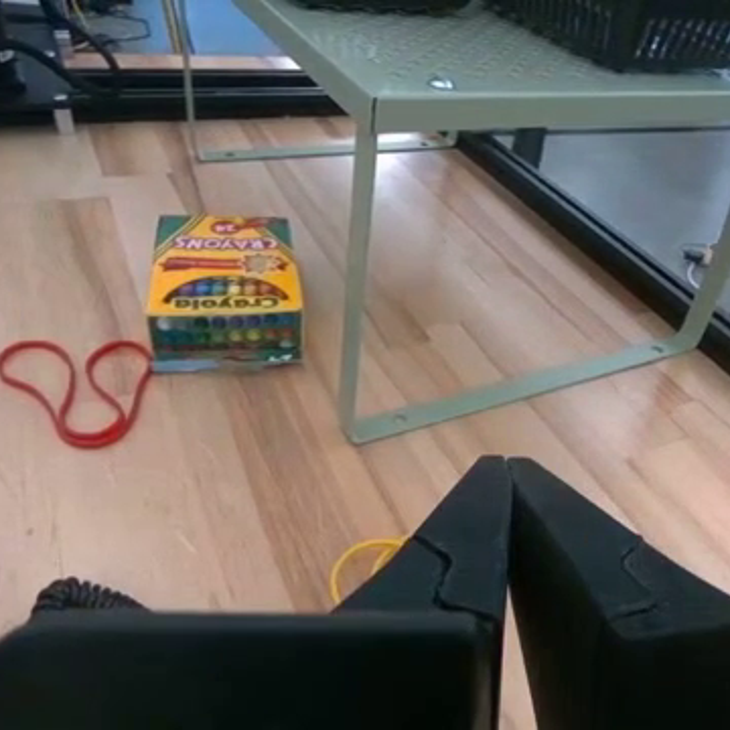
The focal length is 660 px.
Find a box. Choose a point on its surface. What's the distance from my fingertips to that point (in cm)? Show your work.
Where the fingertips would meet: at (518, 484), depth ≈ 10.9 cm
Box: at (226, 303), depth ≈ 32.2 cm
Forward = object depth - fingertip depth = 32.2 - 10.9 = 21.3 cm
Right of the fingertips ≈ -12.2 cm
Down from the fingertips ≈ -5.2 cm
Distance = √(forward² + right² + down²) = √(21.3² + (-12.2)² + (-5.2)²) = 25.1 cm
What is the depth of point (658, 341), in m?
0.40
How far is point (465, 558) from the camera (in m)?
0.07
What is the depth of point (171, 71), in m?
0.58
